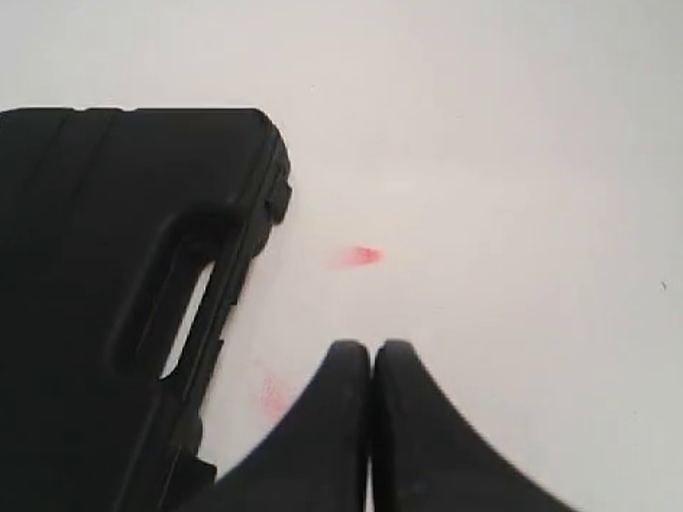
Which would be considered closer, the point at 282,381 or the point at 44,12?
the point at 282,381

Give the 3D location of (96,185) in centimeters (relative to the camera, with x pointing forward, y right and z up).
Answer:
(46.3, -15.7, 4.5)

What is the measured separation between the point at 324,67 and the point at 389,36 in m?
0.057

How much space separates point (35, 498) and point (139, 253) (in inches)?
5.48

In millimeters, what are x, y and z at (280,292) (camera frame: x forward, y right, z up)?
(455, -39, -23)

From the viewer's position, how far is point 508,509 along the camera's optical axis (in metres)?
0.068

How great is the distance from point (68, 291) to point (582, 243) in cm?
30.3

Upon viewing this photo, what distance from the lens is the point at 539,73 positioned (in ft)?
1.646

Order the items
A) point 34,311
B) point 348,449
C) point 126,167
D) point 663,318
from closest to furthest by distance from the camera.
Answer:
point 348,449 → point 663,318 → point 34,311 → point 126,167

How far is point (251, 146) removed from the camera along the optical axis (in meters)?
0.454

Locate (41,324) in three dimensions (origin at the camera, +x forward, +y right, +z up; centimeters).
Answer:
(41.5, -17.0, -3.9)

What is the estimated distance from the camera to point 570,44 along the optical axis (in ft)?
1.673

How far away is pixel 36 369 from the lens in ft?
1.311

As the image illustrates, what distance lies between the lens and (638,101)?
467mm

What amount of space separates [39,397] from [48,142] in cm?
19.0

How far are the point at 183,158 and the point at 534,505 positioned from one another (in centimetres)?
41.6

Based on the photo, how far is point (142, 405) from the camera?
0.374 meters

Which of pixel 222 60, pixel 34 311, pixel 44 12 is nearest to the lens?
pixel 34 311

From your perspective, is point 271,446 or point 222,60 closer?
point 271,446

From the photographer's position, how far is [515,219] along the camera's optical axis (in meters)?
0.443

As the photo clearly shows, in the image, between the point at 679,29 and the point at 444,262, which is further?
the point at 679,29

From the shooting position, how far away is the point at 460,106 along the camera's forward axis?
1.649 feet

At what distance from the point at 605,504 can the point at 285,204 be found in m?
0.263
